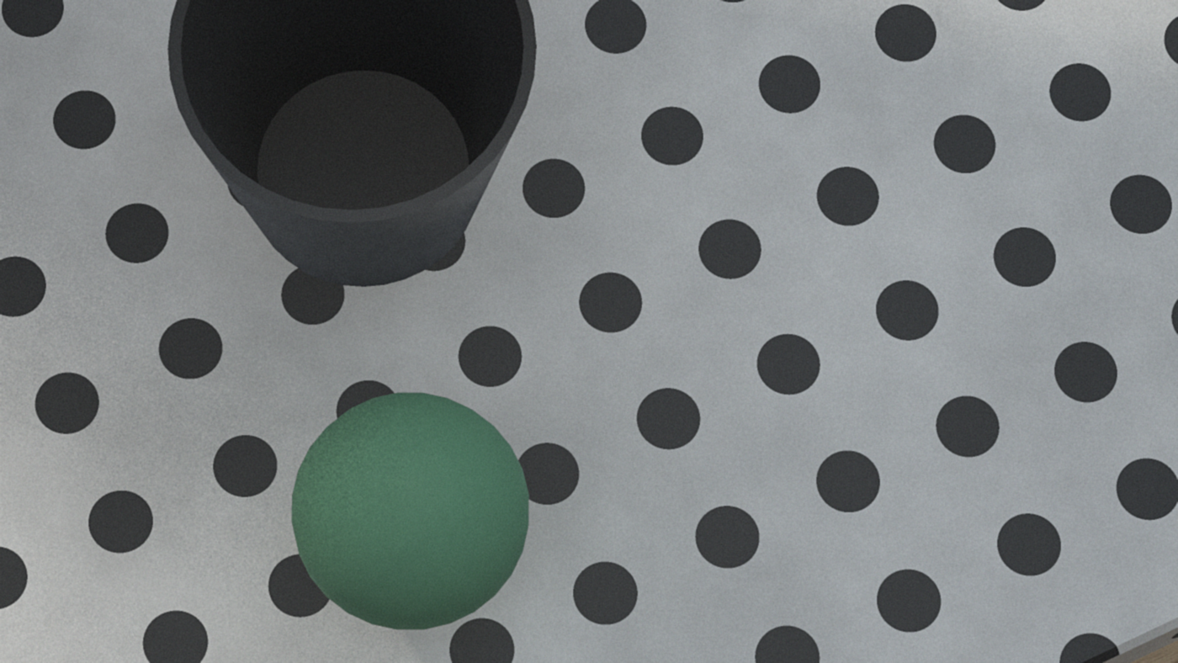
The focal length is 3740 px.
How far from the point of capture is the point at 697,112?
0.954m

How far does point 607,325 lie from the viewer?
93.7cm

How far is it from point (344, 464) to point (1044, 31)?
0.737 ft

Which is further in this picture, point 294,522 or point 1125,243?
point 1125,243

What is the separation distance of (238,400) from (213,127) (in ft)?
0.258

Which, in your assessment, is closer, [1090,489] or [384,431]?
[384,431]

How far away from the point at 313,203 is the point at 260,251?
0.059 feet

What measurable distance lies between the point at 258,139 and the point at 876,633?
0.648 feet

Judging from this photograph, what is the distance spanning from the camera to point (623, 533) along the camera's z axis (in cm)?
92.2

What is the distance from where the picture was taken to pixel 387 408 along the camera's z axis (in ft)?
2.886

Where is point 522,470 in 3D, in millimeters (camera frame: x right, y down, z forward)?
(-16, 33, 893)

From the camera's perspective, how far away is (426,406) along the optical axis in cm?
88.0

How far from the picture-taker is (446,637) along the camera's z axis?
91.3cm

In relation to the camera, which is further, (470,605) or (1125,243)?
(1125,243)

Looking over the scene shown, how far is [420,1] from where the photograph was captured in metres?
0.912

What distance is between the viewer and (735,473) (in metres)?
0.927

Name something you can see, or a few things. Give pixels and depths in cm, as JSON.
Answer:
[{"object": "ball", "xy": [410, 511], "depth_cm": 86.4}]

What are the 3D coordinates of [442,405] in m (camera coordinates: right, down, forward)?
(-0.035, 0.017, 0.883)
